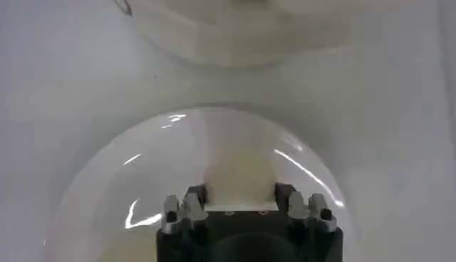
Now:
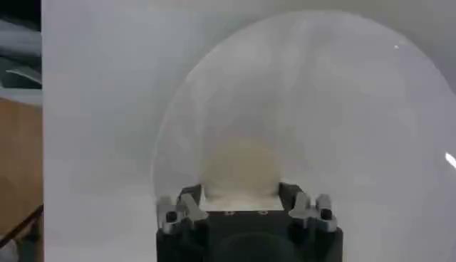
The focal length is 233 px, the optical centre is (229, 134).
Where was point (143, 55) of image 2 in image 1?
[37, 163]
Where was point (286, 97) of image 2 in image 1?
[175, 184]
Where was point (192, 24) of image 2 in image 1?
[82, 129]
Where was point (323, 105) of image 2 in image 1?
[213, 186]
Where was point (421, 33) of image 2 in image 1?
[296, 108]
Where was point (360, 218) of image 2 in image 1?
out of view
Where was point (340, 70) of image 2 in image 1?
[222, 153]
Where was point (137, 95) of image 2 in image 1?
[33, 200]
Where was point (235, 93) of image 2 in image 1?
[125, 189]
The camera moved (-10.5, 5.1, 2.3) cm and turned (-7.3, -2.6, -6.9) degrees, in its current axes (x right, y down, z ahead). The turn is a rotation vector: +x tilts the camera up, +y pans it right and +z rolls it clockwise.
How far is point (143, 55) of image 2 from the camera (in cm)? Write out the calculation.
Match in image 1: (37, 163)
Lens distortion: small
Without the rotation = (37, 163) rotated by (7.3, 2.6, 6.9) degrees = (54, 111)
Disparity in x = 54 - 143 = -89 px
Pixels from centre = 54 - 229 = -175 px
Depth = (focal length * move right - pixels from centre * move ahead) / disparity = (233 * (-10.5) - (-175) * 2.3) / (-89) = (-2446.5 - (-402.5)) / (-89) = -2044 / (-89) = 23.0 cm
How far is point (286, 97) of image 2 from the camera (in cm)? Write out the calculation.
Match in image 1: (175, 184)
Lens distortion: small
Without the rotation = (175, 184) rotated by (7.3, 2.6, 6.9) degrees = (183, 147)
Disparity in x = 183 - 286 = -103 px
Pixels from centre = 183 - 229 = -46 px
Depth = (focal length * move right - pixels from centre * move ahead) / disparity = (233 * (-10.5) - (-46) * 2.3) / (-103) = (-2446.5 - (-105.8)) / (-103) = -2340.7 / (-103) = 22.7 cm
